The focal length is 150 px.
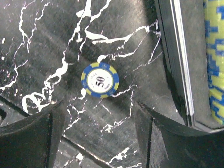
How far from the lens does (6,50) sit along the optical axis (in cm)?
15.4

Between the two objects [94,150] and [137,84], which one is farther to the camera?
[94,150]

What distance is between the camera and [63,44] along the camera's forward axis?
0.485 ft

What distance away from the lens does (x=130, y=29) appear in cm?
13.9

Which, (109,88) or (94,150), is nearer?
(109,88)

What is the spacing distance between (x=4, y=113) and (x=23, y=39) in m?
0.107

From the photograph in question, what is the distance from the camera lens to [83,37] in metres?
0.144

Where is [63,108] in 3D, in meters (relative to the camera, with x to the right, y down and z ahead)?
(-0.046, 0.023, 0.141)

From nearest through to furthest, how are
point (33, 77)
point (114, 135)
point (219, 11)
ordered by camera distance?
point (219, 11) < point (33, 77) < point (114, 135)

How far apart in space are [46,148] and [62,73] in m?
0.083

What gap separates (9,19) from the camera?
0.141 m

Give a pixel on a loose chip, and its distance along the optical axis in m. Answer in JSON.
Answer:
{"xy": [100, 79], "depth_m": 0.159}

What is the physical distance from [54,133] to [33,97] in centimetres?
8.2

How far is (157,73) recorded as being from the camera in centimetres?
15.5

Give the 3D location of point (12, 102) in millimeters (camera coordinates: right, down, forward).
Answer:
(-124, 23, 182)

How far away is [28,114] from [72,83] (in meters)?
0.080

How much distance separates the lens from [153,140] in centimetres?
9.0

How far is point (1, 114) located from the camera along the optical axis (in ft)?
0.620
